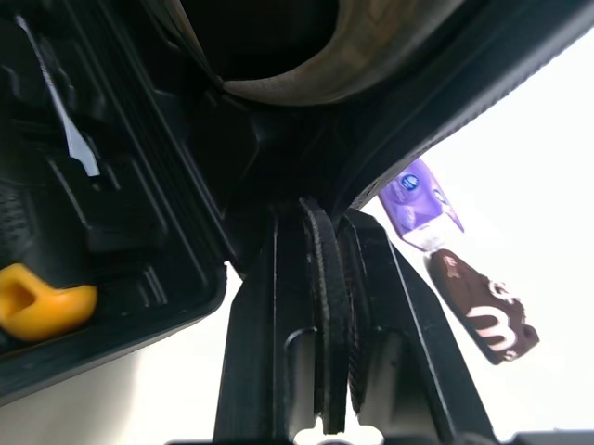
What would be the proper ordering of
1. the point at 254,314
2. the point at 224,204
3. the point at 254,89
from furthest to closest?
the point at 224,204 → the point at 254,89 → the point at 254,314

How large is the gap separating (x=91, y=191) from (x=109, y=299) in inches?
1.36

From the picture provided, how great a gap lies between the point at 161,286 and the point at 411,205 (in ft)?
1.33

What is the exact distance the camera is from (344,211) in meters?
0.08

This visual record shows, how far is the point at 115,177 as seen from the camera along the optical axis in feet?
0.39

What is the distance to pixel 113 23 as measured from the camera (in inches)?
4.63

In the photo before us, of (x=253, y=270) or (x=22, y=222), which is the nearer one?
(x=253, y=270)

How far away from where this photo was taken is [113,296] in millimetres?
102

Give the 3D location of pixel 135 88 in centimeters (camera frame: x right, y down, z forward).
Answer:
(-5.2, -4.4, 11.9)

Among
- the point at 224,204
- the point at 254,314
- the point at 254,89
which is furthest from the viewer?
the point at 224,204

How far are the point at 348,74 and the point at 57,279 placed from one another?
0.08 metres

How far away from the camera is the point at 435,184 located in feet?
1.55

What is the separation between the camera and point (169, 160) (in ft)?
0.38

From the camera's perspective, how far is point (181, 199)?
115 mm

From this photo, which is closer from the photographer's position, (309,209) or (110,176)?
(309,209)

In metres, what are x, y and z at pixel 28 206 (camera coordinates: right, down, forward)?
(-0.071, -0.004, 0.098)

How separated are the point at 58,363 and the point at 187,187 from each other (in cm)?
5.7

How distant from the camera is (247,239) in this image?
10.1cm

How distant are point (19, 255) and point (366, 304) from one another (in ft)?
0.26

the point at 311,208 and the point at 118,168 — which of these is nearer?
the point at 311,208

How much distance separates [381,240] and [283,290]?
0.02m

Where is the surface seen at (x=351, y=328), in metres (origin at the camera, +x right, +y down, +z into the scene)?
(0.010, 0.018, 0.062)

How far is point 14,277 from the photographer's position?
3.21 inches
